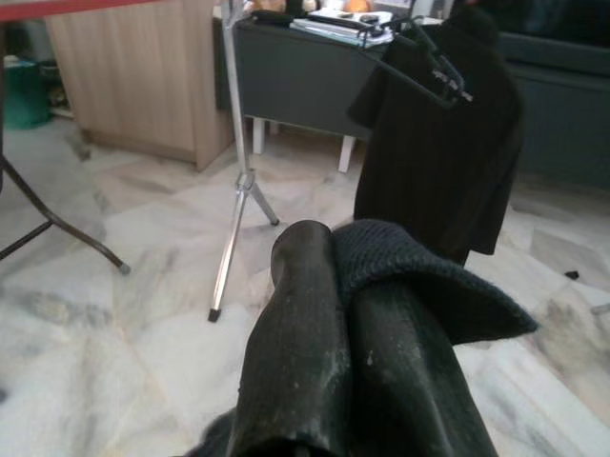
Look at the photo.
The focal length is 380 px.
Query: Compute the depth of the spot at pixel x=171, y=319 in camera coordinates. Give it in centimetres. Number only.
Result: 96.1
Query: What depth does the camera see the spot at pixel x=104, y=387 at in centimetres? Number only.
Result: 81.2
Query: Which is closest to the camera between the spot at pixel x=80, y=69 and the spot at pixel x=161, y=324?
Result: spot at pixel x=161, y=324
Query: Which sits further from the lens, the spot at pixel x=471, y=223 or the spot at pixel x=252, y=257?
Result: spot at pixel x=252, y=257
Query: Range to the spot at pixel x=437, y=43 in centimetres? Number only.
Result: 60.6
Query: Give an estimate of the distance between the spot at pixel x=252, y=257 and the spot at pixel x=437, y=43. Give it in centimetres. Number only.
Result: 78.8
